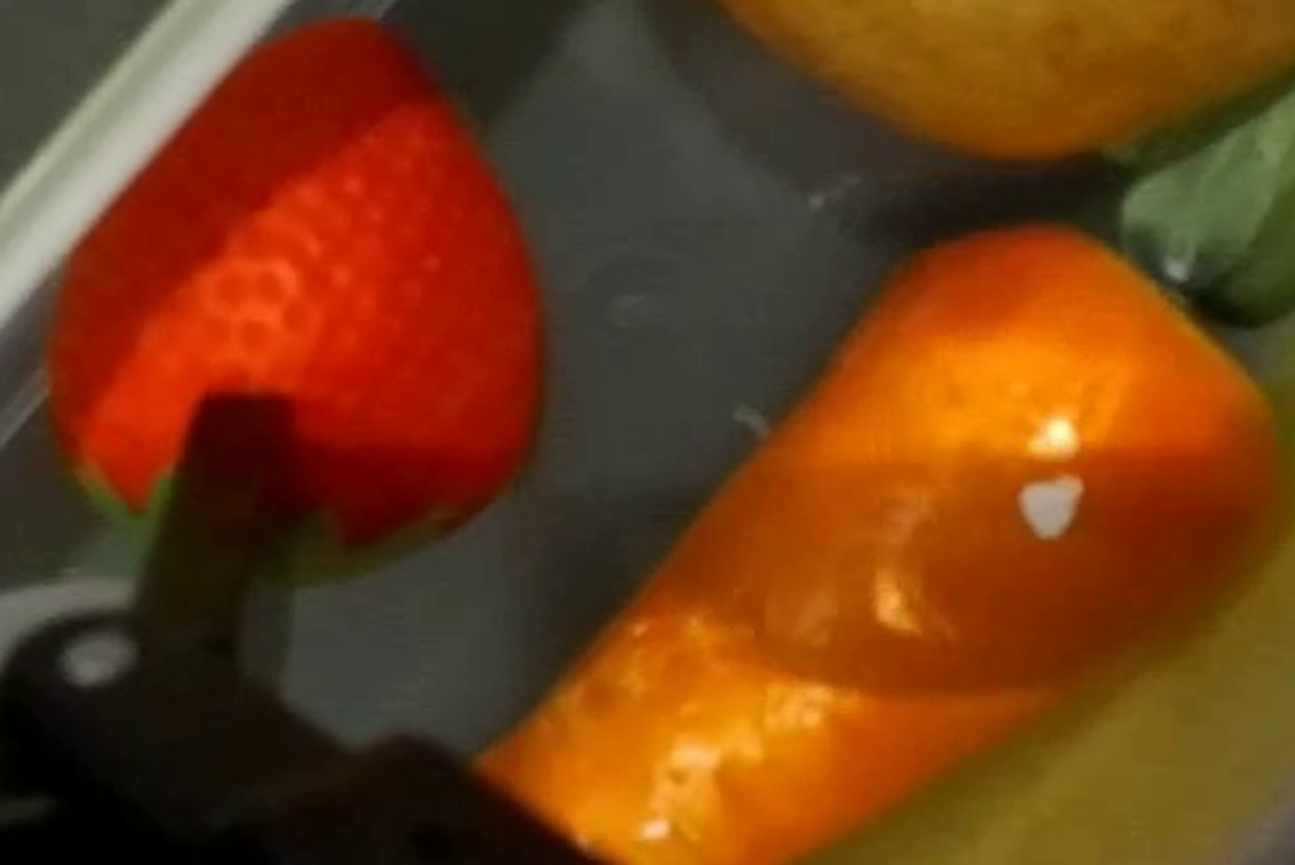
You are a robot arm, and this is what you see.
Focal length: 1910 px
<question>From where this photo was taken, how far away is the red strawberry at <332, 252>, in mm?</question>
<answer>159 mm</answer>
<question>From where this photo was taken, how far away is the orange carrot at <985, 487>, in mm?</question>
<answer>171 mm</answer>
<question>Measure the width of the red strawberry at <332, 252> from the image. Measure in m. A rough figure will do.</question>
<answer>0.04 m</answer>
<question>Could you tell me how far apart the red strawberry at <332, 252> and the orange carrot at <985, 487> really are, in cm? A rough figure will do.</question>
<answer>6 cm</answer>
